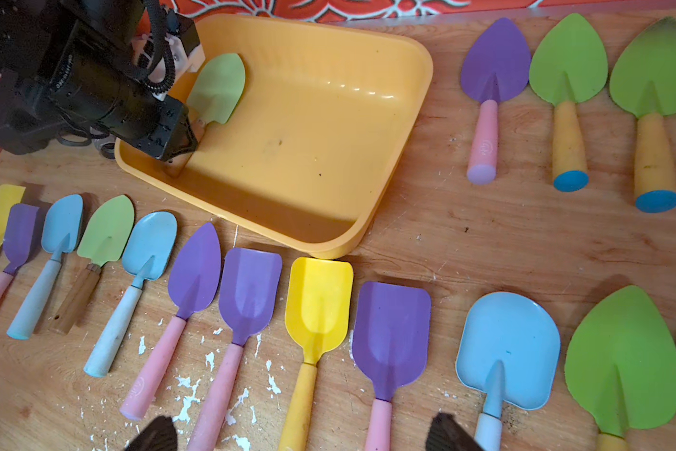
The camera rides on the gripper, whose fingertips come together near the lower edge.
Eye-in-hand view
Projected onto the approach axis, the distance from the fingertips to the purple shovel at [498, 60] comes to 15 inches.
Aiming the end effector at the purple shovel at [498, 60] requires, in the camera image, a move up.
